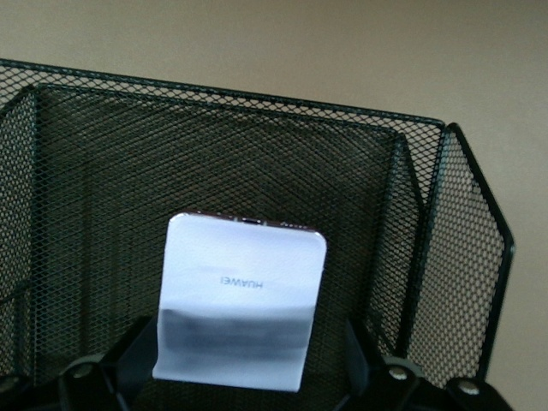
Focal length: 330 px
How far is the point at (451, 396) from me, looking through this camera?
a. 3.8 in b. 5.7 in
a
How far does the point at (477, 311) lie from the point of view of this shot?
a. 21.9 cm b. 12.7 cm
b
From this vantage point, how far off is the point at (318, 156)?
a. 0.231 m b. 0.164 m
a
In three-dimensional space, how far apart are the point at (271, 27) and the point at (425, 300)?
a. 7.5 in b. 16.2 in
a
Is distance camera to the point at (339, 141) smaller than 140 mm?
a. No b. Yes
a
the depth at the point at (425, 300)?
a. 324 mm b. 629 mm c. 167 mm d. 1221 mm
c
